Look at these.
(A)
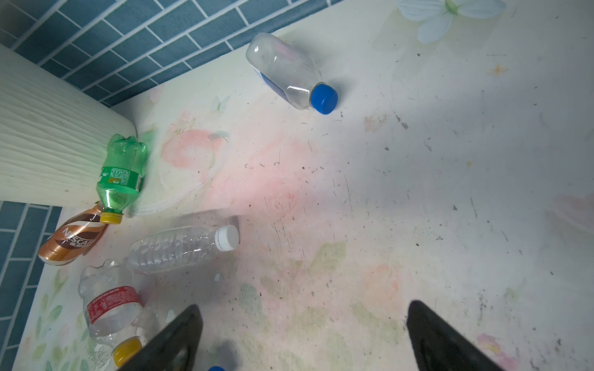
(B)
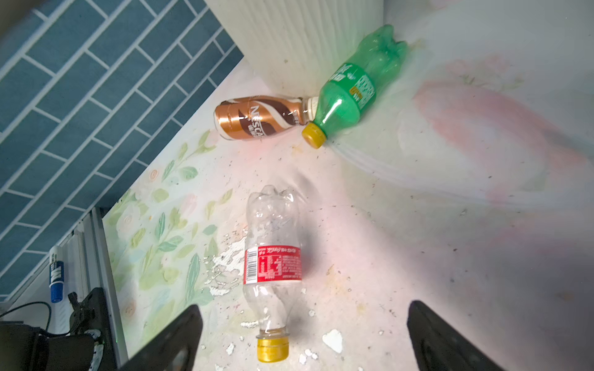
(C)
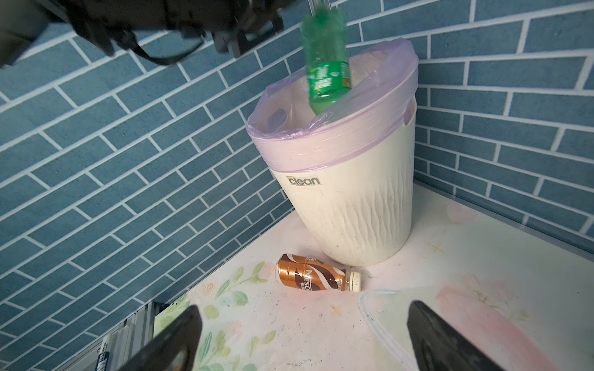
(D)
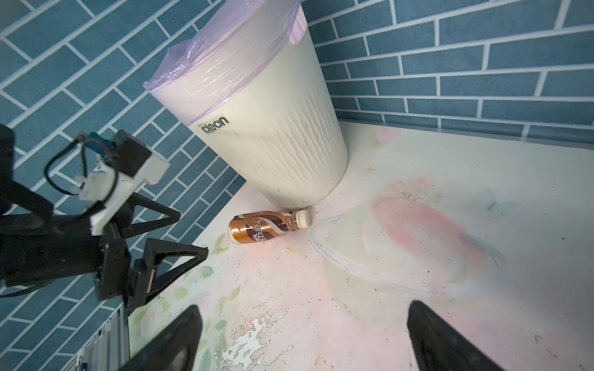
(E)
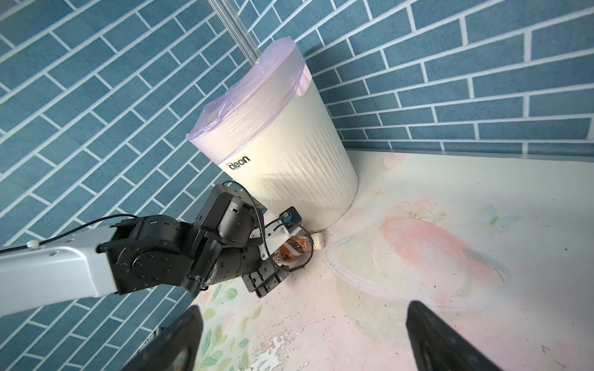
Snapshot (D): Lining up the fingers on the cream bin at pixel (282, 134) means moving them 26 millimeters to the left and 19 millimeters up.
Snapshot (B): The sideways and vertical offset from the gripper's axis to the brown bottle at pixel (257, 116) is 60 millimeters to the left and 45 millimeters up.
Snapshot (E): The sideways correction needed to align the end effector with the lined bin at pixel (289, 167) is 18 millimeters to the left.
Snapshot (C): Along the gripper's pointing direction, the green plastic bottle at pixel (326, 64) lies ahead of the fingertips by 263 millimeters.
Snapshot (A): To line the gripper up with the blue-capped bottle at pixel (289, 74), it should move 13 millimeters to the left and 96 millimeters up.
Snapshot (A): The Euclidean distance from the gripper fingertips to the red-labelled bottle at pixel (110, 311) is 358 millimeters.
